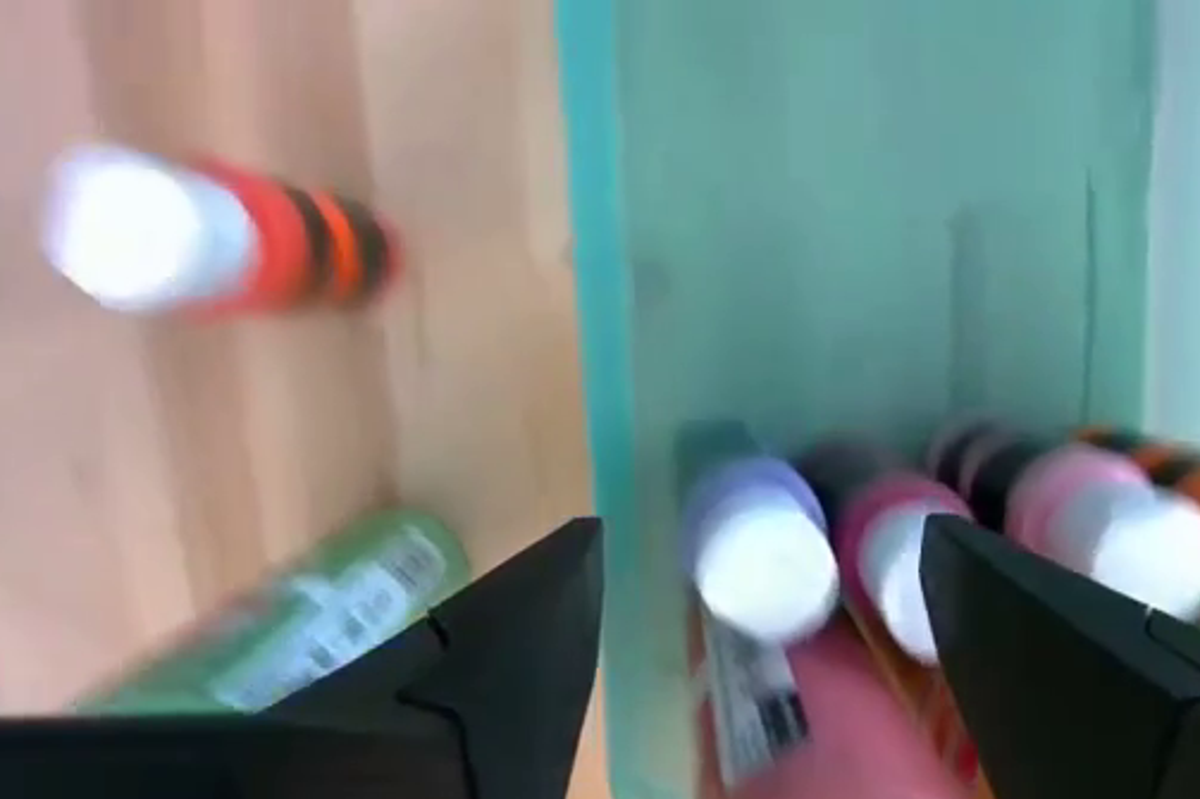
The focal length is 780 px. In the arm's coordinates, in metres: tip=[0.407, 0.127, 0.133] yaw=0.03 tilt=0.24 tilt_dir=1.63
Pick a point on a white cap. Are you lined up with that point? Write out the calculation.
White cap: pixel (151, 239)
Going straight down, the gripper lands at: (761, 483)
Offset right in the picture ~ -0.111 m
Offset up in the picture ~ 0.047 m
Picture right, in the arm's axes = (cos(yaw), sin(yaw)) = (cos(0.03), sin(0.03)) = (1.000, 0.030)
Picture up, in the arm's axes = (-sin(yaw), cos(yaw)) = (-0.030, 1.000)
Move = offset right * picture right + offset up * picture up = -0.111 * (1.000, 0.030) + 0.047 * (-0.030, 1.000) = (-0.112, 0.044) m
New position = tip + move = (0.407, 0.127) + (-0.112, 0.044) = (0.295, 0.171) m
Length of the move = sqrt((-0.112)**2 + 0.044**2) = 0.120 m
Lined up (within 0.02 m)? 0.120 >= 0.02, so no
